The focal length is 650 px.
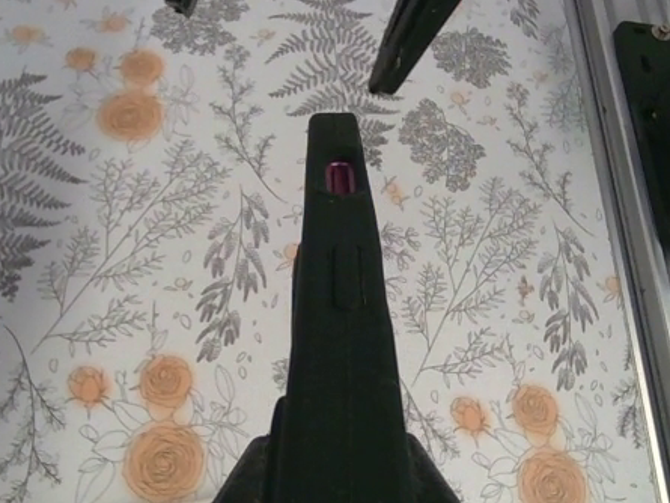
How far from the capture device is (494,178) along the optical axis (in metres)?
0.44

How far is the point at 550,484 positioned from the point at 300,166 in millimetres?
233

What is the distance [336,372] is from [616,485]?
0.35 meters

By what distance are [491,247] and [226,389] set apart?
186 millimetres

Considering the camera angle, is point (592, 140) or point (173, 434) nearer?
point (173, 434)

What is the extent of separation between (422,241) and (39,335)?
0.23m

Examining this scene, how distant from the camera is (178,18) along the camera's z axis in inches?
17.84

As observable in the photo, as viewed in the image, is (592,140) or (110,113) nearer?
(110,113)

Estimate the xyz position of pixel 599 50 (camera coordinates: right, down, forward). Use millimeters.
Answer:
(206, -157, 507)

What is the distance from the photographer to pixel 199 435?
33.1 centimetres

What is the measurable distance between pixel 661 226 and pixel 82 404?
372 millimetres

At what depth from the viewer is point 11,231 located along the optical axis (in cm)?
36.2

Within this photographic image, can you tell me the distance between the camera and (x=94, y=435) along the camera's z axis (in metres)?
0.32

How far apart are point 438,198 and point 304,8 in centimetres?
17.9

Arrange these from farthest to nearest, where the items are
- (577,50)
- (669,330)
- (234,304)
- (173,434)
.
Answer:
(577,50)
(669,330)
(234,304)
(173,434)

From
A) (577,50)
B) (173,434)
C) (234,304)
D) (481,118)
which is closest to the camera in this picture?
(173,434)

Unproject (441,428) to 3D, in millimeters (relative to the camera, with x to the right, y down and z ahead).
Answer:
(57, 95, 355)

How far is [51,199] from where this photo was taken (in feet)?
1.23

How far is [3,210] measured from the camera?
36.7 cm

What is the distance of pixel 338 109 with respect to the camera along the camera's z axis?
1.444 feet

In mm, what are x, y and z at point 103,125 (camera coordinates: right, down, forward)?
(-145, -79, 403)

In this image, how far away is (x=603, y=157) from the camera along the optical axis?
0.46 meters

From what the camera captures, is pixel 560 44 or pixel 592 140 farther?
pixel 560 44
